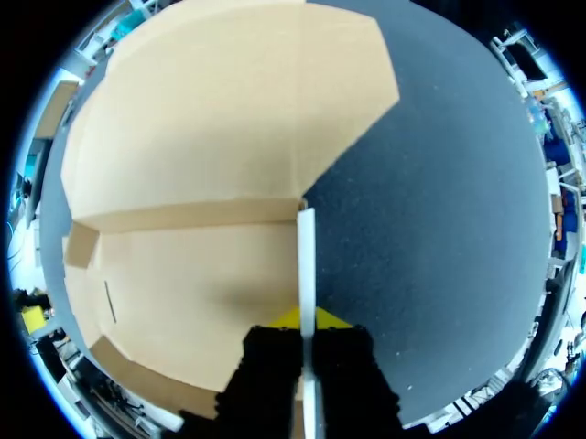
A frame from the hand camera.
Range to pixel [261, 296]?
Estimated at 105 millimetres.
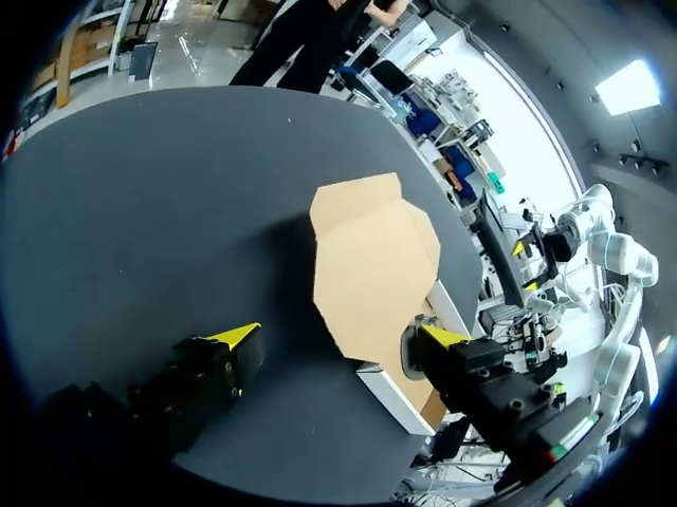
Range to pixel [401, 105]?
Estimated at 3008 millimetres.
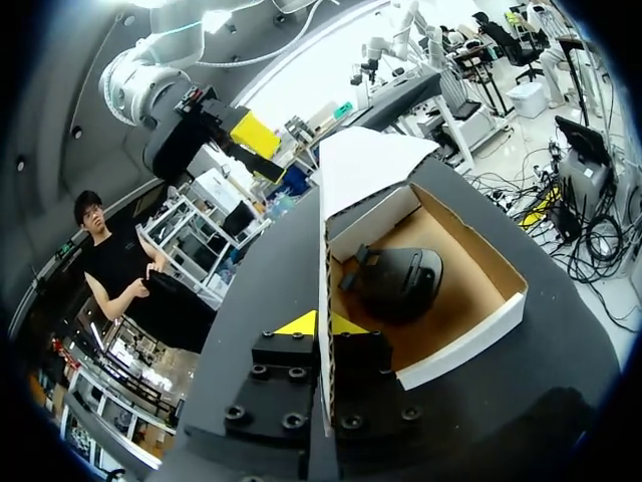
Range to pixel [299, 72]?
Estimated at 3542 millimetres.
